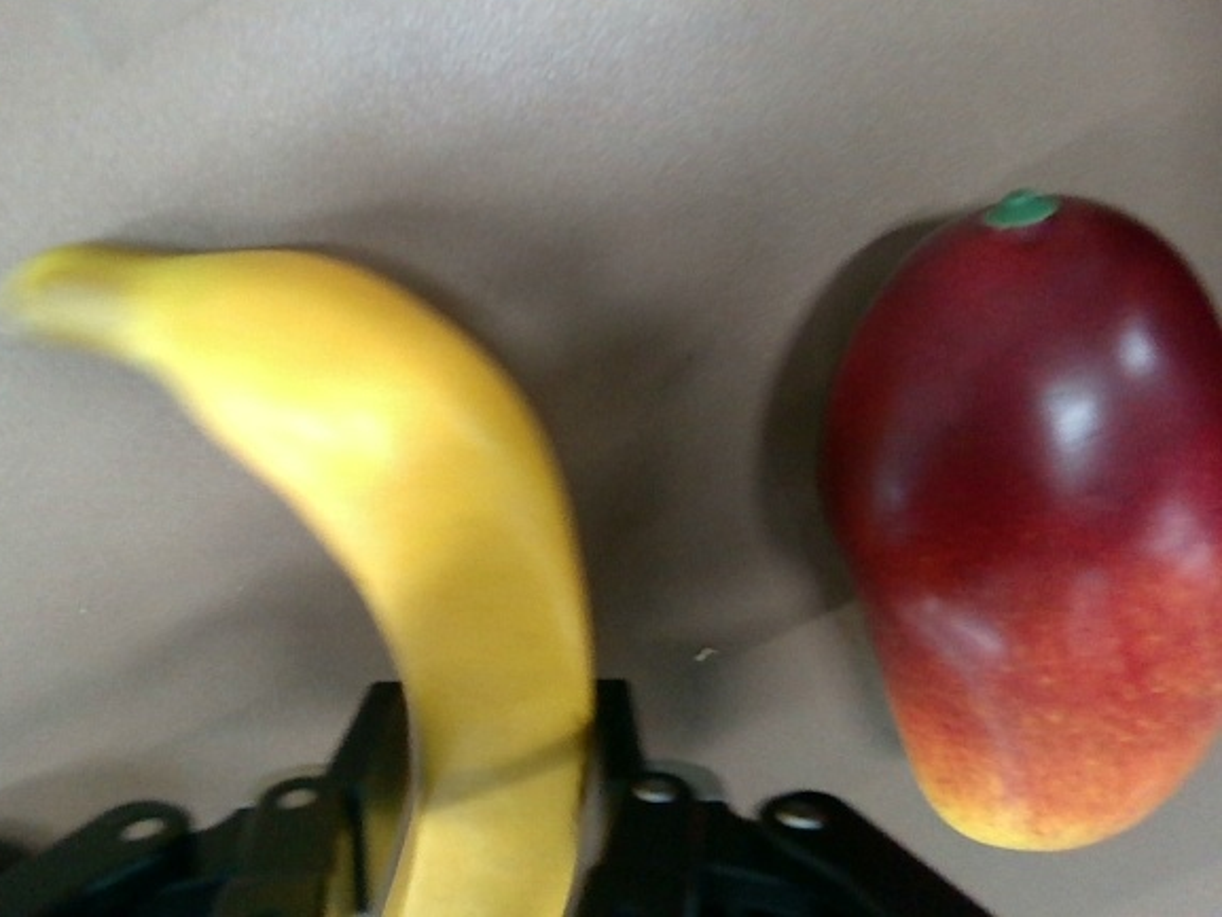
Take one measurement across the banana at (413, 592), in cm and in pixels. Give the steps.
Physical span ≈ 12.1 cm
Edge pixels: (195, 253), (577, 846)
Span in the image = sqrt((577 - 195)^2 + (846 - 253)^2) = 705 px
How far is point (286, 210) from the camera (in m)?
0.137
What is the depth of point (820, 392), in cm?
15.5
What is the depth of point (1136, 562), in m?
0.109
